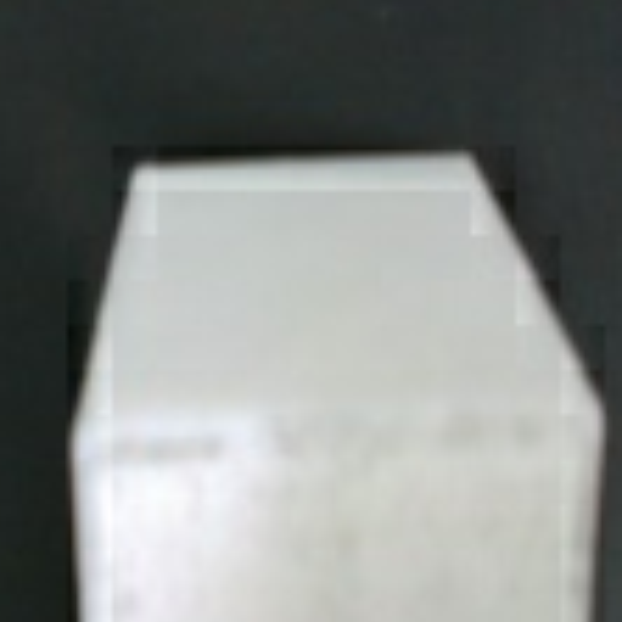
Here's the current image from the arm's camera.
> Estimate how far from the lens the spot at (579, 30) is. Tell me briefly.
The z-distance from the camera to the spot at (579, 30) is 3.0 inches.
> distance the spot at (19, 243) and the spot at (579, 30)
Tell me briefly.
The 3D distance between the spot at (19, 243) and the spot at (579, 30) comes to 2.1 inches.
> Report the depth value at the spot at (551, 170). Tell me briefly.
The z-distance from the camera to the spot at (551, 170) is 3.1 inches.
> Distance from camera to the spot at (2, 98): does it exceed 6.1 inches? (Y/N)
N
> Estimate how far from the lens the spot at (19, 243) is. Tell me briefly.
In camera coordinates, the spot at (19, 243) has a depth of 3.4 inches.
